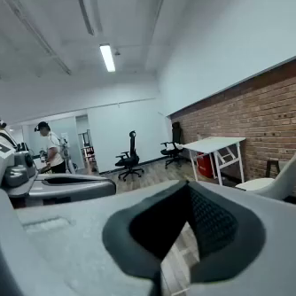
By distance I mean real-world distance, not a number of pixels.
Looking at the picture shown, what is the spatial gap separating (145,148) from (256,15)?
13.646 feet

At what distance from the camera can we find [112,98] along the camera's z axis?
4.149m

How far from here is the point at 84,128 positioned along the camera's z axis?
181.25 inches

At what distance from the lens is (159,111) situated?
14.096 feet

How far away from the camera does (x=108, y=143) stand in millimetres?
4338

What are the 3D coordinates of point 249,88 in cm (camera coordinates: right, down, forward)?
(109.2, -62.3, 107.9)

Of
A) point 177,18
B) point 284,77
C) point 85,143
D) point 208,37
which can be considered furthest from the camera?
point 85,143

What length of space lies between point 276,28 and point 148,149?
419.5 cm

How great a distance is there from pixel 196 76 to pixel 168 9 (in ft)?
4.385

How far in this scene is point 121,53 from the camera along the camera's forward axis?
296.0 cm

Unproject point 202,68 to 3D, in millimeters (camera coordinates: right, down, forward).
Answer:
(775, -1172, 1637)

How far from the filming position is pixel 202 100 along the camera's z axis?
212.4 centimetres

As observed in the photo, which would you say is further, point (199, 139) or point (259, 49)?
point (199, 139)

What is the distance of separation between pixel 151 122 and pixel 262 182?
372.5 cm

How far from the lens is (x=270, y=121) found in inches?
37.68

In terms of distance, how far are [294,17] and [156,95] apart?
13.515 feet

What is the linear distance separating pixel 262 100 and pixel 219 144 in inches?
28.29

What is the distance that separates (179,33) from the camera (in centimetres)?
192.9

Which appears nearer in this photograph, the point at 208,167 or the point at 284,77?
the point at 284,77

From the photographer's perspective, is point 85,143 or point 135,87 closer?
point 135,87

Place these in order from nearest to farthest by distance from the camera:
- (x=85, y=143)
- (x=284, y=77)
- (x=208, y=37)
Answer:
(x=284, y=77)
(x=208, y=37)
(x=85, y=143)

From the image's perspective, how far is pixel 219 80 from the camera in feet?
4.480

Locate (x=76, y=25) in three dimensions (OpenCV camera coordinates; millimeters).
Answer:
(-1523, -2135, 1839)
